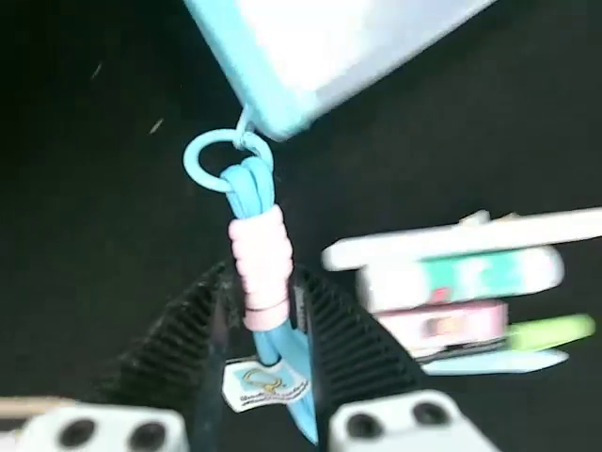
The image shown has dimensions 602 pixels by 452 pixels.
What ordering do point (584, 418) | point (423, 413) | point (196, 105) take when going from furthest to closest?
point (584, 418)
point (196, 105)
point (423, 413)

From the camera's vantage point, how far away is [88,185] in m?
0.170

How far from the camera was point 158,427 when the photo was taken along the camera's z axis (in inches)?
2.91

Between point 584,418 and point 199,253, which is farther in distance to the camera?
point 584,418

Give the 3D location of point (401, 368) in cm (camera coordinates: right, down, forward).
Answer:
(2.3, 3.1, 9.1)

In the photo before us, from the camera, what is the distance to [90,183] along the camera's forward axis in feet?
0.558

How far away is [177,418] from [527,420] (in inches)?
9.27

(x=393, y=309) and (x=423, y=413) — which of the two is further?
(x=393, y=309)

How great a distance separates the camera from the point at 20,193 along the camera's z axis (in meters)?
0.167

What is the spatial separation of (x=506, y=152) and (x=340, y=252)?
9.0 cm

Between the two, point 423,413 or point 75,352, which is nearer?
point 423,413

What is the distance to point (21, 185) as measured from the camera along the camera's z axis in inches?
6.53

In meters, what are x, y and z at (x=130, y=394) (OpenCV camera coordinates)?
(-0.032, 0.033, 0.083)

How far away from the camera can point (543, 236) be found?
19.7 cm

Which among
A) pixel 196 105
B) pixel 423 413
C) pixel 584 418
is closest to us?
pixel 423 413

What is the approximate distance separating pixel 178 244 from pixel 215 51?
8.0cm

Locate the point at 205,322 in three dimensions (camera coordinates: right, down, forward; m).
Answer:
(-0.022, 0.025, 0.105)

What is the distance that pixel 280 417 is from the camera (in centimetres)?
21.4

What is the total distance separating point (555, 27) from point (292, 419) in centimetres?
21.8

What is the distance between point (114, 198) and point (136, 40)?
0.061 meters

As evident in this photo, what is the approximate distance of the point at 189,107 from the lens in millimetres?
169

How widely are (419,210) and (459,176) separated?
0.024 meters

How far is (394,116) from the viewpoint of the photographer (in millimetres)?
184
